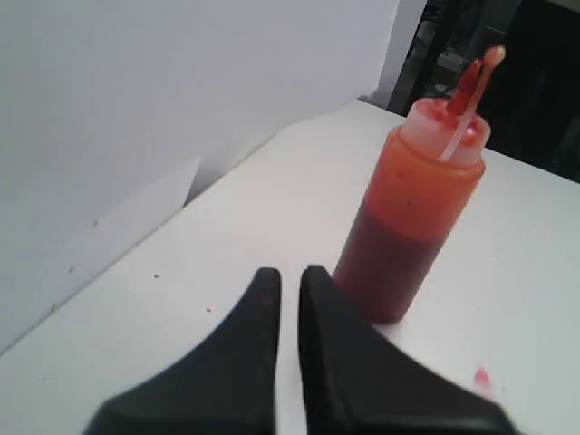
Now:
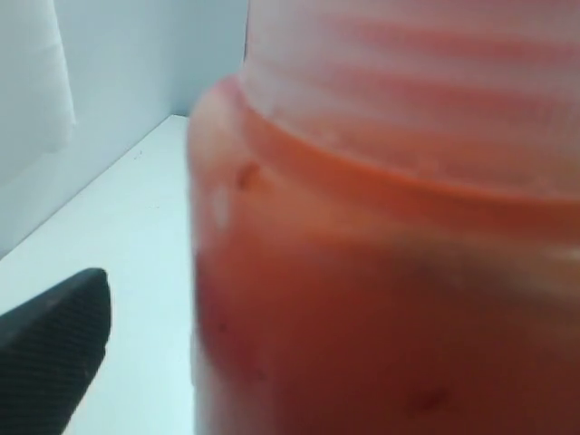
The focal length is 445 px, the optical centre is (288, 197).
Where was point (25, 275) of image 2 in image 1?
[236, 195]
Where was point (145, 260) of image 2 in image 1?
[319, 205]
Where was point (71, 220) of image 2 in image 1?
[261, 163]
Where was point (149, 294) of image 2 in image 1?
[324, 231]
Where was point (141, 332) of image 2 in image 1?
[322, 256]
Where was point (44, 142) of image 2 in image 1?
[360, 93]
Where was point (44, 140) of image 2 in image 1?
[361, 91]
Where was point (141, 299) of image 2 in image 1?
[319, 233]
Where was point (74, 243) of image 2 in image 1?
[266, 180]
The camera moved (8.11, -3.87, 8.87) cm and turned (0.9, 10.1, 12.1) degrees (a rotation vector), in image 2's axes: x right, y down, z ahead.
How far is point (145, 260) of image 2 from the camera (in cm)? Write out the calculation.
In image 1: (319, 205)
Lens distortion: small
With the camera's turn undone = (319, 205) rotated by (-0.9, -10.1, -12.1) degrees = (243, 214)
Parallax in x = 243 − 145 = 98 px
Pixels from centre = 243 − 288 = -45 px
Depth = (focal length × move right − pixels from centre × move ahead) ÷ parallax = (445 × 8.11 − (-45) × 8.87) ÷ 98 = (3608.95 − (-399.15)) ÷ 98 = 4008.1 ÷ 98 = 40.9 cm
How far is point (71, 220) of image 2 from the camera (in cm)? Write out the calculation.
In image 1: (261, 163)
Lens distortion: small
With the camera's turn undone = (261, 163) rotated by (-0.9, -10.1, -12.1) degrees = (175, 184)
Parallax in x = 175 − 71 = 104 px
Pixels from centre = 175 − 288 = -113 px
Depth = (focal length × move right − pixels from centre × move ahead) ÷ parallax = (445 × 8.11 − (-113) × 8.87) ÷ 104 = (3608.95 − (-1002.31)) ÷ 104 = 4611.26 ÷ 104 = 44.3 cm
